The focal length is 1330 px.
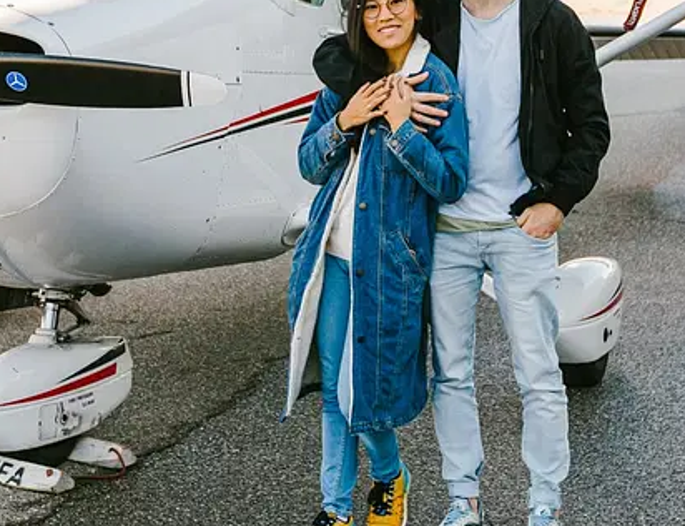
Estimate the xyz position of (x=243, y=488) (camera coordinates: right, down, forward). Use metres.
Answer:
(-0.31, 0.70, 4.18)

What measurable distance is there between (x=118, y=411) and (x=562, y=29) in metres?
2.36

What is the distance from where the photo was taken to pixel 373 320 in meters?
3.43

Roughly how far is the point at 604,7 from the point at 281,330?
22238mm

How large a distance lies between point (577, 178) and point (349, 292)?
0.65 m

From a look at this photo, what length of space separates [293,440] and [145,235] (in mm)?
917

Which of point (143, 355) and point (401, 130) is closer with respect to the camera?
point (401, 130)

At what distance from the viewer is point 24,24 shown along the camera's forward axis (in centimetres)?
373

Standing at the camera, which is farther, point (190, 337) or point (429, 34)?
point (190, 337)

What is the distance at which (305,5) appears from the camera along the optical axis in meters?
5.08

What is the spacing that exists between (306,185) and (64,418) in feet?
4.70

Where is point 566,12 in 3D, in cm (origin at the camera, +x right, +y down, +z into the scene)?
(58, -65, 347)

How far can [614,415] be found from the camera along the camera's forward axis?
16.1ft

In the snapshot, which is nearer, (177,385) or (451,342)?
(451,342)

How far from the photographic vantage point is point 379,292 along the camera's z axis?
3.42 meters

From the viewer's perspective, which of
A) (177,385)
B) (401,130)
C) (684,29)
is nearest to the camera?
(401,130)

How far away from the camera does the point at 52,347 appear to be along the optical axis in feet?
13.9

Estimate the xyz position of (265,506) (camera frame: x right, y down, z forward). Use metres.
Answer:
(-0.23, 0.73, 4.03)

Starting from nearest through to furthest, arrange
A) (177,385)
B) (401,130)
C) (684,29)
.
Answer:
(401,130) → (177,385) → (684,29)

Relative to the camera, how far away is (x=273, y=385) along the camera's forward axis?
5214mm

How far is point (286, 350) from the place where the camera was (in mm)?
5723

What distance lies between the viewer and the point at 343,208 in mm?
3492

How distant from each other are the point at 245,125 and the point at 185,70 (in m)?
0.44
